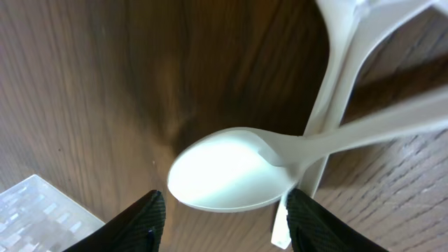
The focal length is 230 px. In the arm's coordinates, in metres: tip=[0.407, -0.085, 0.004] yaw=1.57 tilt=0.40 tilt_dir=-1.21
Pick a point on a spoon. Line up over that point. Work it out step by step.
Spoon: at (234, 172)
Going straight down, the gripper lands at: (227, 195)
Offset right in the image ≈ 0.003 m
Offset up in the image ≈ 0.014 m
Image right, in the arm's axes = (cos(yaw), sin(yaw)) = (cos(1.57), sin(1.57)) = (0.001, 1.000)
Image up, in the arm's axes = (-sin(yaw), cos(yaw)) = (-1.000, 0.001)
Move = offset right × image right + offset up × image up = 0.003 × (0.001, 1.000) + 0.014 × (-1.000, 0.001) = (-0.014, 0.003) m
New position = tip + move = (0.407, -0.085) + (-0.014, 0.003) = (0.393, -0.082) m
Length of the move = √((-0.014)² + 0.003²) = 0.014 m
Lined up before moving (within 0.02 m)? 0.014 < 0.02, so yes
